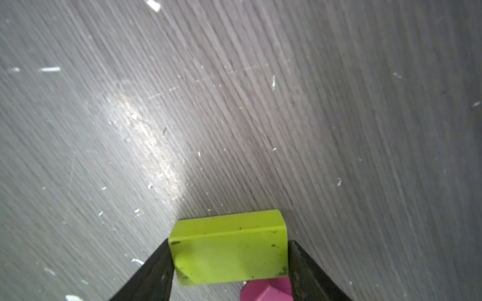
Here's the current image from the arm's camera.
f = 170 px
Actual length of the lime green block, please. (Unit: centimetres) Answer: 5.8
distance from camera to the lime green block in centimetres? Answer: 8.3
